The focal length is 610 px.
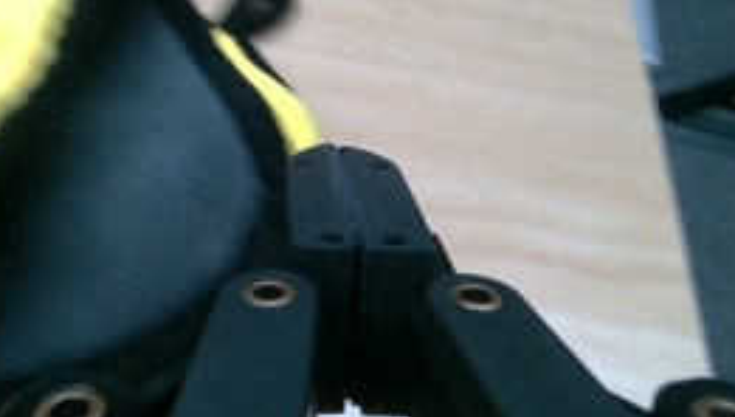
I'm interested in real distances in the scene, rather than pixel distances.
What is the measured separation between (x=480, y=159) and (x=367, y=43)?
0.075 m

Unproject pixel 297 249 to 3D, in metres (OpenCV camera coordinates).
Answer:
(-0.009, 0.005, 0.079)

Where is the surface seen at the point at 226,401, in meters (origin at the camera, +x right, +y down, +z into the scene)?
(-0.013, 0.018, 0.055)

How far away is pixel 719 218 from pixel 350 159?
1284 mm

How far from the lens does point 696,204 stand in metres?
1.240

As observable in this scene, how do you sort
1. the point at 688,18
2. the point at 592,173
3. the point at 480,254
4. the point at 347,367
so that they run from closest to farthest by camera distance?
the point at 347,367 < the point at 480,254 < the point at 592,173 < the point at 688,18

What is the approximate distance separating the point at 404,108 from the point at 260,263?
15.7cm

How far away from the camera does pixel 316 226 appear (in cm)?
8.4

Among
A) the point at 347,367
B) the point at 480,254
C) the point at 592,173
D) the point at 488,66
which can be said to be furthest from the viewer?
the point at 488,66

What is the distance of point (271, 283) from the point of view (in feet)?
0.243

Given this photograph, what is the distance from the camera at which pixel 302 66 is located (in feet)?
0.793

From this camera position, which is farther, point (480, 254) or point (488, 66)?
point (488, 66)

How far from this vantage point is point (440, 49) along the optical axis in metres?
0.261

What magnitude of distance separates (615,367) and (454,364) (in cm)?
12.4

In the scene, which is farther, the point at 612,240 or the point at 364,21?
the point at 364,21

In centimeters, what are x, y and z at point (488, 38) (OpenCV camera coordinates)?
(5.1, -7.4, 27.0)

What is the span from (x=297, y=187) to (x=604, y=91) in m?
0.194

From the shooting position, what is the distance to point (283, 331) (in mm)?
66

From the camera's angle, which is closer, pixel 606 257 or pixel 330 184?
pixel 330 184

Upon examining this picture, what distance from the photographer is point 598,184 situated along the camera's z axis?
0.721ft

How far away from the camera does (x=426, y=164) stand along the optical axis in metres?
0.215

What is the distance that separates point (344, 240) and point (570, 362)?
0.030 metres

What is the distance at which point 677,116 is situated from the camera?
4.214ft
